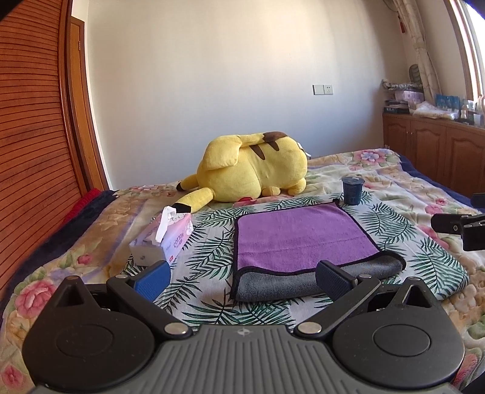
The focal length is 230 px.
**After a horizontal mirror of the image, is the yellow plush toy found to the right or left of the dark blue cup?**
right

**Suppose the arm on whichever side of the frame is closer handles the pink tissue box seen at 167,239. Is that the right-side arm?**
no

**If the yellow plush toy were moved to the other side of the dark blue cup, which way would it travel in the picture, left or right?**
right

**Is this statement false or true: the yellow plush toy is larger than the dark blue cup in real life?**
true

